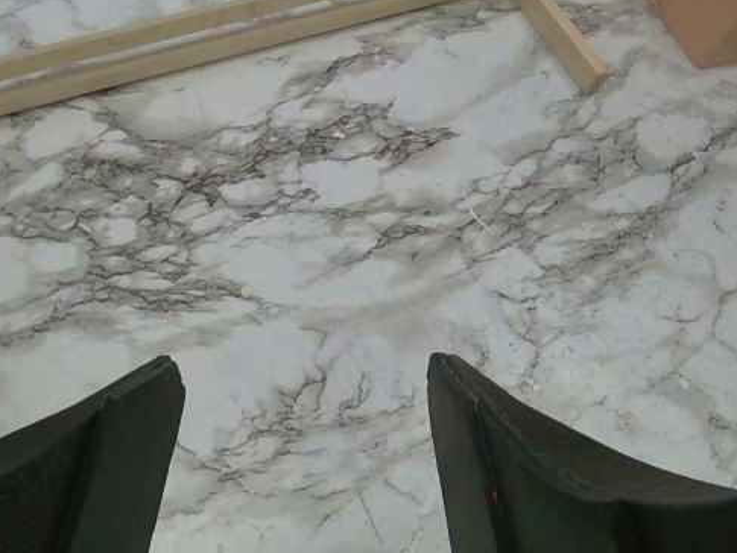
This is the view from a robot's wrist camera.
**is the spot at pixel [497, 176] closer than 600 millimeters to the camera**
Yes.

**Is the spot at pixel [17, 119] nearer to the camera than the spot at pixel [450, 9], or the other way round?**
The spot at pixel [17, 119].

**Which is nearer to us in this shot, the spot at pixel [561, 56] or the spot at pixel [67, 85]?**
The spot at pixel [67, 85].

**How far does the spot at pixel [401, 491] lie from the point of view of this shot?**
Approx. 338 millimeters.

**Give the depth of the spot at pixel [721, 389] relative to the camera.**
Approx. 391 millimeters.

